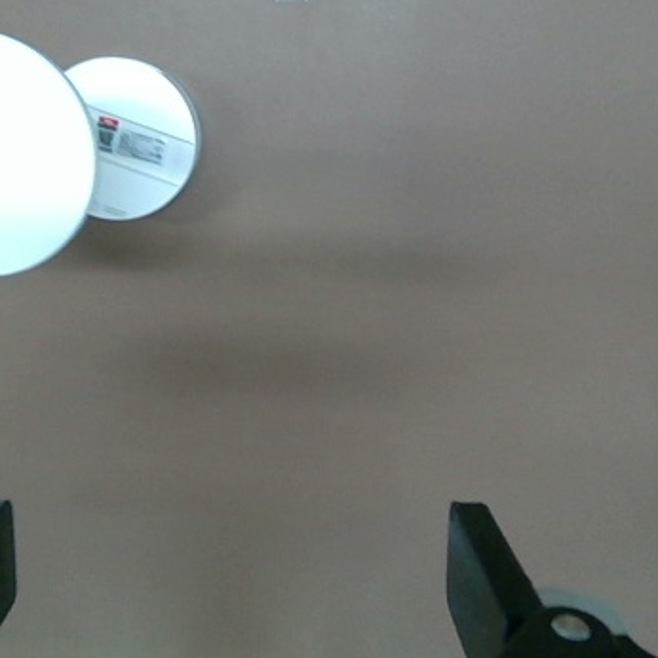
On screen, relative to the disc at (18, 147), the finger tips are lower.
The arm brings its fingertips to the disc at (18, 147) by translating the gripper 4 inches left, 4 inches up and 7 inches forward.
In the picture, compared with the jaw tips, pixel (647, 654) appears lower.
